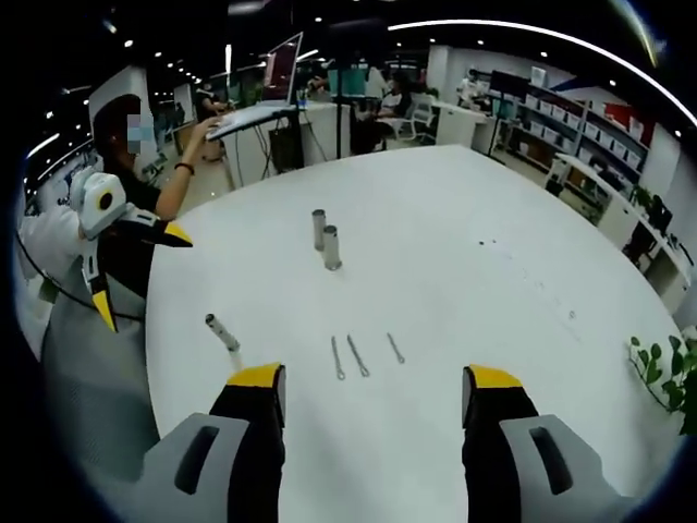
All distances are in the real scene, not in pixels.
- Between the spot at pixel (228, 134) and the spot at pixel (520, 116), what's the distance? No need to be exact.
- 543 cm.
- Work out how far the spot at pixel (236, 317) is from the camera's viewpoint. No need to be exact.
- 27 cm.
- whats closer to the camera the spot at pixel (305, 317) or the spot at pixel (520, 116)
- The spot at pixel (305, 317).
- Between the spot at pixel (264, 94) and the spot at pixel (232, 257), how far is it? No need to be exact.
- 71 cm.
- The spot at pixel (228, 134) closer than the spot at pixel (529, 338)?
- No.
